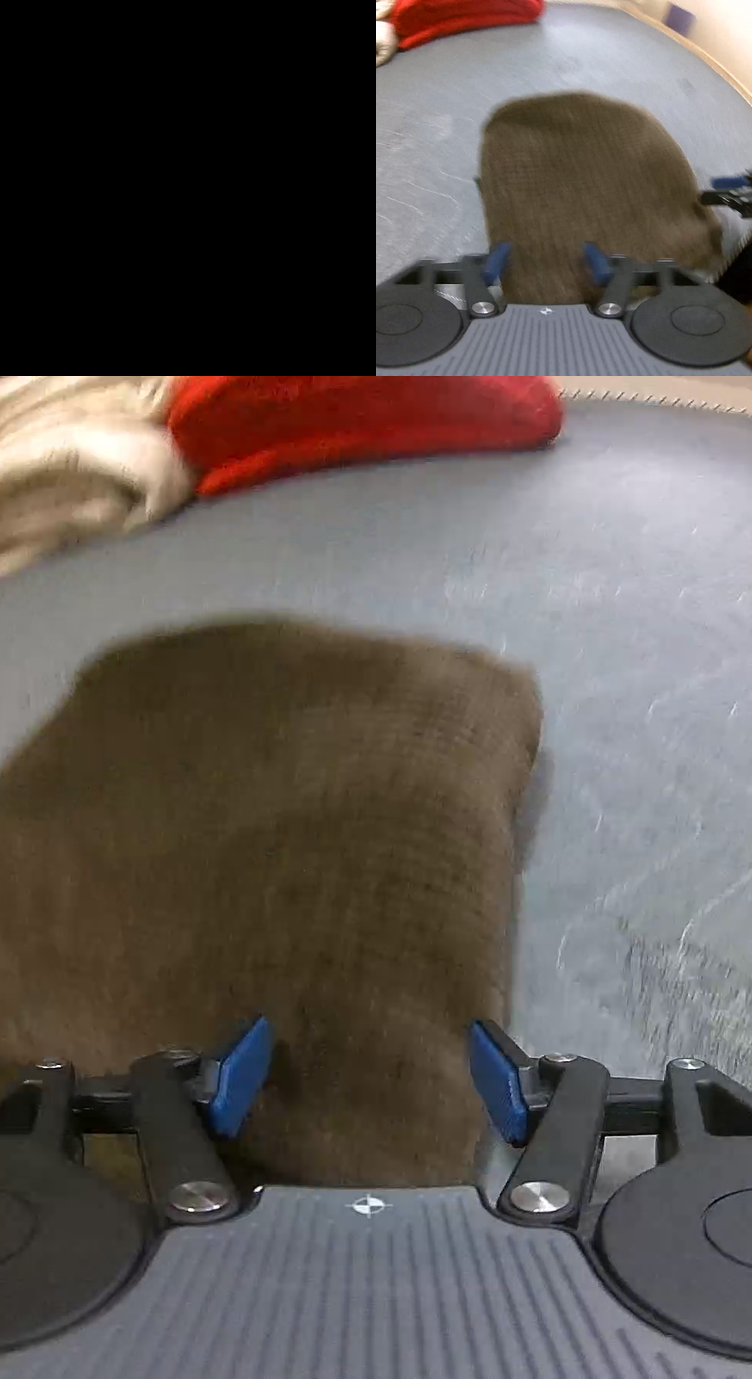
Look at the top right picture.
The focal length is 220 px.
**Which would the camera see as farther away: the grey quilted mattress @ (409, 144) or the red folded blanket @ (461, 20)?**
The red folded blanket.

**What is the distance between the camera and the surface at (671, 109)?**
47.5 centimetres.

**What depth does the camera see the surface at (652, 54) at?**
68.4 centimetres.

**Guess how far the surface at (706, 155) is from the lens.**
40.1 centimetres.

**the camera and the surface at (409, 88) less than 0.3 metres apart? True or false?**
False.

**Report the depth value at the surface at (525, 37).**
59.2 centimetres.

